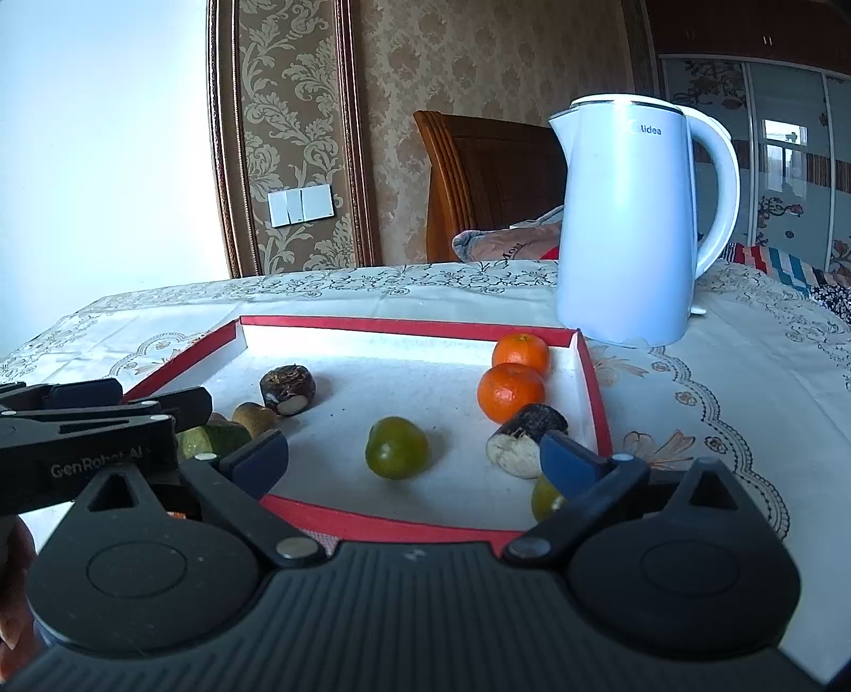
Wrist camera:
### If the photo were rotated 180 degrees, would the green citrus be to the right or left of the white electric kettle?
Right.

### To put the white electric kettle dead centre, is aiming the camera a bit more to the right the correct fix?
Yes.

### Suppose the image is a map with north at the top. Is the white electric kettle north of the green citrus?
Yes.

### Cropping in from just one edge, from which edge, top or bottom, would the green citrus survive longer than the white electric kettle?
Top.

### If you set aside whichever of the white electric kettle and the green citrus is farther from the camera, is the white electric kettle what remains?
No.

